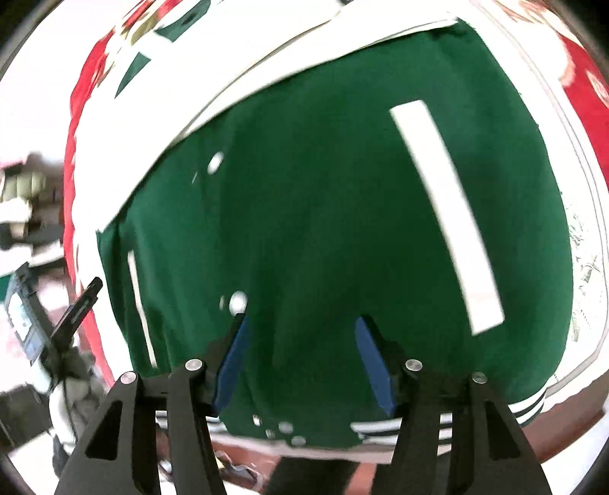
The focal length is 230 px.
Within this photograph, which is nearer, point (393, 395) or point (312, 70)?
point (393, 395)

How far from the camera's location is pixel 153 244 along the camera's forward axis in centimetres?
18.2

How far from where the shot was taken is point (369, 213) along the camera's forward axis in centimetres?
11.8

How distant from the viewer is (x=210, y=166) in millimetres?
148

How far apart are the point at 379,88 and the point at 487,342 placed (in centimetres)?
16.1

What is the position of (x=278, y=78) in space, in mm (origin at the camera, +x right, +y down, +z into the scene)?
(-16, -116, 120)

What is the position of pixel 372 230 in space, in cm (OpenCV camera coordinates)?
(3.6, -1.3, 11.9)

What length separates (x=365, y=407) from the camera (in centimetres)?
13.4

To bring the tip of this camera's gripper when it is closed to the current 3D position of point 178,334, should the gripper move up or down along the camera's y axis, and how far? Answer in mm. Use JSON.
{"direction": "down", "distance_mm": 36}

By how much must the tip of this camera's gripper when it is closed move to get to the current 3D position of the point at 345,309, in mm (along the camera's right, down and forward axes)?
(23, -6, 1)

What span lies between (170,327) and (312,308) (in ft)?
0.476

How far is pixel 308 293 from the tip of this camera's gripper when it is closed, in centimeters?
1.6

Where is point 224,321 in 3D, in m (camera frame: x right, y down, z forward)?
(-0.058, 0.048, 0.162)

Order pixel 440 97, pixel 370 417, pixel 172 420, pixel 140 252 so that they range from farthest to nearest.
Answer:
pixel 140 252, pixel 370 417, pixel 440 97, pixel 172 420

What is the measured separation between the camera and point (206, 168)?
0.150 m

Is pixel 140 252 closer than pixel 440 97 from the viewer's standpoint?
No

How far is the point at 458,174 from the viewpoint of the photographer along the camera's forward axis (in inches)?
3.81

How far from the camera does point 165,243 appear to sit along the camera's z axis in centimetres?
17.6

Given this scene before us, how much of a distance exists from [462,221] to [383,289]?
57 mm

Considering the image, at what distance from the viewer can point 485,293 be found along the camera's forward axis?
0.100m

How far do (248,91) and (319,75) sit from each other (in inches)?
1.98

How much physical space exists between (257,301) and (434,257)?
0.111m

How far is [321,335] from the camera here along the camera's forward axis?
13.7cm

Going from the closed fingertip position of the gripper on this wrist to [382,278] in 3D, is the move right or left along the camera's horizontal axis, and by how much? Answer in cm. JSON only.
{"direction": "right", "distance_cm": 4.2}

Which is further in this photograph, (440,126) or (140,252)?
(140,252)

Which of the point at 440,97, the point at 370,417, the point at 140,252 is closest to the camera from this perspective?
the point at 440,97

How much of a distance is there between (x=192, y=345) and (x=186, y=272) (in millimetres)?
66
